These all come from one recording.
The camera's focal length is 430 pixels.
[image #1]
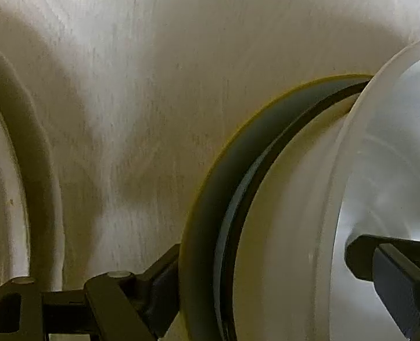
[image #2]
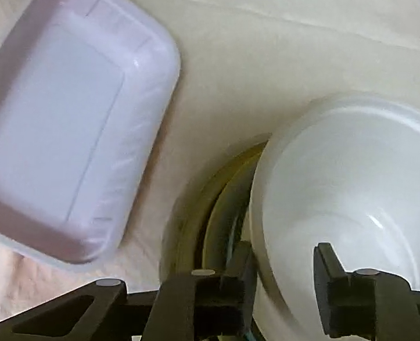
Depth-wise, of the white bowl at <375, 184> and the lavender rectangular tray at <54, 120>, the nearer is the white bowl.
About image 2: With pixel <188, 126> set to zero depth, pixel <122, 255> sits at -5.3 centimetres.
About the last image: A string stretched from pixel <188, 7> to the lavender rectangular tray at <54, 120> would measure 14.6 centimetres.
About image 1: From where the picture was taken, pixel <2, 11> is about 19.7 centimetres away.
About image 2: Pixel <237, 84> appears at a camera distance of 32.8 centimetres.
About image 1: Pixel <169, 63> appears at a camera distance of 21.6 centimetres.
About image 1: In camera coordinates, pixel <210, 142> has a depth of 21.7 centimetres.
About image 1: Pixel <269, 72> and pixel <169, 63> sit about 5.4 centimetres from each other.
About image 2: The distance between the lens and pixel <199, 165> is 29.7 centimetres.
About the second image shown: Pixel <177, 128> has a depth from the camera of 30.2 centimetres.
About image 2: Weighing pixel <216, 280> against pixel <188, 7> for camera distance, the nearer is pixel <216, 280>.
